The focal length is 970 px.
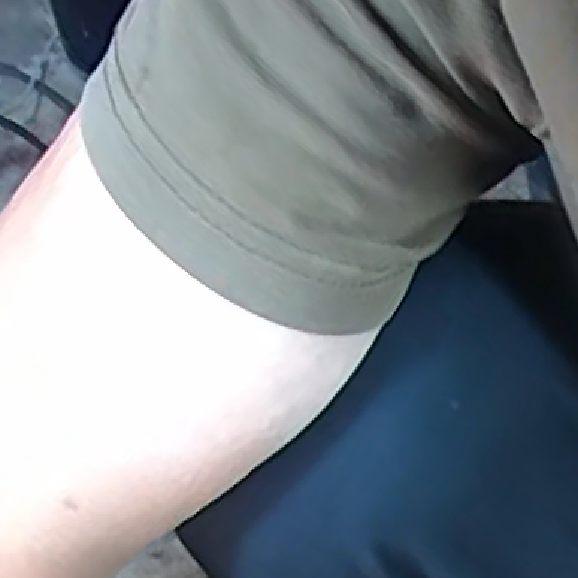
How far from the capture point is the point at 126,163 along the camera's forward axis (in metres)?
0.198

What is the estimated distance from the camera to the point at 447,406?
0.216 m

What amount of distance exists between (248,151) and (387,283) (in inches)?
1.61

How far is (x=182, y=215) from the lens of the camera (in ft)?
0.630

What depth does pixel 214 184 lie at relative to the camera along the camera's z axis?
0.619 ft

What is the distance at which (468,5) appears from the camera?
17.5cm

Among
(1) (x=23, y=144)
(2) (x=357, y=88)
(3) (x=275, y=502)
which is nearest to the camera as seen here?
(2) (x=357, y=88)

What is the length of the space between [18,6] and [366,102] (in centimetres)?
83.9

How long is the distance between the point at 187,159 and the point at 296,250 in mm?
28

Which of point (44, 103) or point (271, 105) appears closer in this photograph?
point (271, 105)

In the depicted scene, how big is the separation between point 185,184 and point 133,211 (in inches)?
0.58

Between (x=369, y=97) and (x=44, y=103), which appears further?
(x=44, y=103)

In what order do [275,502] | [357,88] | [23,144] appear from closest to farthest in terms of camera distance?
[357,88] → [275,502] → [23,144]

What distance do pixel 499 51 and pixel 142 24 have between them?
0.075 metres

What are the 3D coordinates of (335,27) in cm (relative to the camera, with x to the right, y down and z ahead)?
(0.9, -4.9, 17.9)

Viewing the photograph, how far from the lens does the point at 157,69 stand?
195 mm

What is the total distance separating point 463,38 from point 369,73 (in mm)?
18

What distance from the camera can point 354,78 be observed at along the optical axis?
182 millimetres

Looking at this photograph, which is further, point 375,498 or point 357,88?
point 375,498

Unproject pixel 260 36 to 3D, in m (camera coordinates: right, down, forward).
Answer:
(-0.005, -0.048, 0.185)

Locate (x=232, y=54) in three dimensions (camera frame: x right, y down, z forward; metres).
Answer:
(-0.011, -0.046, 0.187)

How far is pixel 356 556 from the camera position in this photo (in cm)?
21.5

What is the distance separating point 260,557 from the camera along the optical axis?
222 millimetres
